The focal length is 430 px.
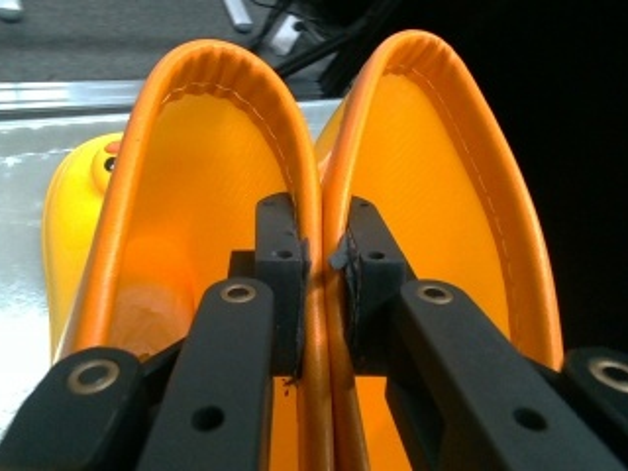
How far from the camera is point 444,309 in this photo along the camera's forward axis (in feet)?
0.242

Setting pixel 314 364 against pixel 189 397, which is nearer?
pixel 189 397

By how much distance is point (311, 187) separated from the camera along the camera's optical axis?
10.8 cm

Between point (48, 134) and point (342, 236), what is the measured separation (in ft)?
0.885

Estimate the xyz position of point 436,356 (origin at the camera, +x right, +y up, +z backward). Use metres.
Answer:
(0.018, -0.018, -0.063)

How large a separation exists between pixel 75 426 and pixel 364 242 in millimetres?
62

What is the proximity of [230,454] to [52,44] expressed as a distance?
1.567 m

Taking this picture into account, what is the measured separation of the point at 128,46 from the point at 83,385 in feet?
5.237

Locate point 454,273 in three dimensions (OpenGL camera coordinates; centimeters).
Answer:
(6.3, -1.7, -19.7)

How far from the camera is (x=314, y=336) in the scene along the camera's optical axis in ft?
0.293

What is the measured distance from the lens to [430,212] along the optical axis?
0.649 feet

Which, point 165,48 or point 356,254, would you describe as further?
point 165,48

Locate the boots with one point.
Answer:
[203,167]

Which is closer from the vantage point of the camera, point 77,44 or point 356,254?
point 356,254

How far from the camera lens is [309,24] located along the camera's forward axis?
1.797 metres

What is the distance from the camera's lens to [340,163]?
11.2 centimetres

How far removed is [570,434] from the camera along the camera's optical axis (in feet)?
0.165

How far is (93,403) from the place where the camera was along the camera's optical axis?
0.172ft
